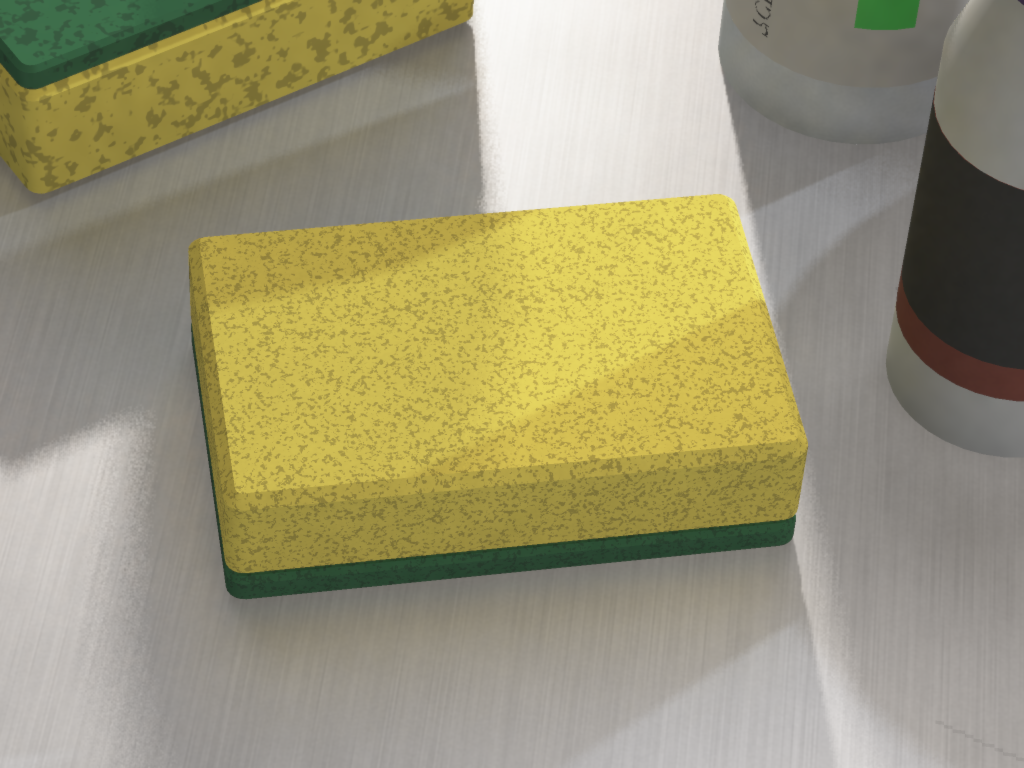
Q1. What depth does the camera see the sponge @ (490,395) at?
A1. ~567 mm

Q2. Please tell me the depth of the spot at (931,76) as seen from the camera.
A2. ~644 mm

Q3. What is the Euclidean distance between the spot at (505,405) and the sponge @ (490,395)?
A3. ~3 mm

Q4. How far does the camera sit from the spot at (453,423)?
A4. ~562 mm

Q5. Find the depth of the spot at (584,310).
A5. ~582 mm

